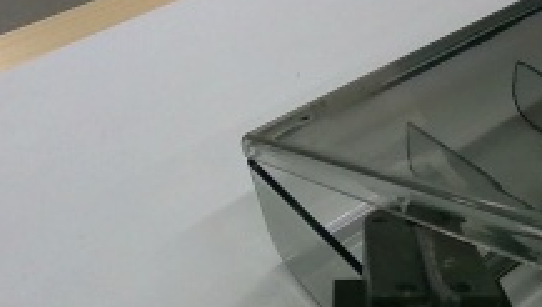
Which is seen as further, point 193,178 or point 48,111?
point 48,111

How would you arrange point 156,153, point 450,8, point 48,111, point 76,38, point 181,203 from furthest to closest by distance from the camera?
point 76,38 > point 450,8 > point 48,111 > point 156,153 > point 181,203

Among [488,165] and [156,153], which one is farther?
[156,153]

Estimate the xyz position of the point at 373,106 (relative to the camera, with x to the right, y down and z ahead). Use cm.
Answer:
(3.4, -1.5, 17.7)

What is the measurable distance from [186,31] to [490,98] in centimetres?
18.7

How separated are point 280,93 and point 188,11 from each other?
116mm

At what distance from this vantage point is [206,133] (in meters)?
0.254

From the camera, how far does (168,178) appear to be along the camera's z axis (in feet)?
0.769

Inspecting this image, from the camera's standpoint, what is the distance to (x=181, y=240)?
20.5cm

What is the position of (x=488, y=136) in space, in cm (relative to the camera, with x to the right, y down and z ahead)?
(9.0, -0.8, 21.6)

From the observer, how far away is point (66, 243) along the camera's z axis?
214 mm

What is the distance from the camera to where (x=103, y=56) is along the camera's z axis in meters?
0.324

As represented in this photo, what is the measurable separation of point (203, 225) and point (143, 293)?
0.034 metres

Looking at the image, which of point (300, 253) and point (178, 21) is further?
point (178, 21)

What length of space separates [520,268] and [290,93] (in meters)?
0.142

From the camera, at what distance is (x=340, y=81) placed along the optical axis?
0.270m

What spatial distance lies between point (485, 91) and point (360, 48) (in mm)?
95

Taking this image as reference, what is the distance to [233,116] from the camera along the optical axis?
26.1cm

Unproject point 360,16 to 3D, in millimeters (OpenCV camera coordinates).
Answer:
(53, -79, 318)

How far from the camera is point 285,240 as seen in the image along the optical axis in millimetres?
168

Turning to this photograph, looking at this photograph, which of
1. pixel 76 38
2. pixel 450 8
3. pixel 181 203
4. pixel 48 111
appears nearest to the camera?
pixel 181 203

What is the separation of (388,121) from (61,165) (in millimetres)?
147

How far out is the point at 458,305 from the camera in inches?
2.73
